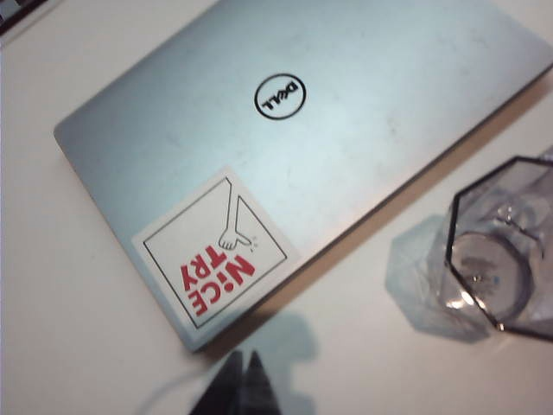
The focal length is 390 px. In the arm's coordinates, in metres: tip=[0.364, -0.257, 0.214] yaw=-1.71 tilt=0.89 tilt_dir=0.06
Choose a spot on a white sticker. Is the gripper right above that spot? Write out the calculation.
White sticker: at (218, 245)
Where the gripper would land: (331, 361)
Gap right in the picture ~ -0.074 m
Gap up in the picture ~ 0.072 m
Picture right, in the arm's axes = (cos(yaw), sin(yaw)) = (cos(-1.71), sin(-1.71)) = (-0.139, -0.990)
Picture up, in the arm's axes = (-sin(yaw), cos(yaw)) = (0.990, -0.139)
Move = gap right * picture right + gap up * picture up = -0.074 * (-0.139, -0.990) + 0.072 * (0.990, -0.139) = (0.082, 0.063) m
Goal = tip + move = (0.364, -0.257) + (0.082, 0.063) = (0.446, -0.194) m
Distance to move = sqrt(0.082**2 + 0.063**2) = 0.103 m
Lined up (within 0.02 m)? 0.103 >= 0.02, so no
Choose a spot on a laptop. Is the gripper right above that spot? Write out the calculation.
Laptop: at (275, 121)
Where the gripper would land: (331, 361)
Gap right in the picture ~ -0.034 m
Gap up in the picture ~ 0.166 m
Picture right, in the arm's axes = (cos(yaw), sin(yaw)) = (cos(-1.71), sin(-1.71)) = (-0.139, -0.990)
Picture up, in the arm's axes = (-sin(yaw), cos(yaw)) = (0.990, -0.139)
Move = gap right * picture right + gap up * picture up = -0.034 * (-0.139, -0.990) + 0.166 * (0.990, -0.139) = (0.169, 0.011) m
Goal = tip + move = (0.364, -0.257) + (0.169, 0.011) = (0.533, -0.246) m
Distance to move = sqrt(0.169**2 + 0.011**2) = 0.169 m
Lined up (within 0.02 m)? 0.169 >= 0.02, so no
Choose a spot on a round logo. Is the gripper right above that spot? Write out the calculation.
Round logo: at (281, 94)
Where the gripper would land: (331, 361)
Gap right in the picture ~ -0.029 m
Gap up in the picture ~ 0.189 m
Picture right, in the arm's axes = (cos(yaw), sin(yaw)) = (cos(-1.71), sin(-1.71)) = (-0.139, -0.990)
Picture up, in the arm's axes = (-sin(yaw), cos(yaw)) = (0.990, -0.139)
Move = gap right * picture right + gap up * picture up = -0.029 * (-0.139, -0.990) + 0.189 * (0.990, -0.139) = (0.191, 0.002) m
Goal = tip + move = (0.364, -0.257) + (0.191, 0.002) = (0.555, -0.255) m
Distance to move = sqrt(0.191**2 + 0.002**2) = 0.191 m
Lined up (within 0.02 m)? 0.191 >= 0.02, so no
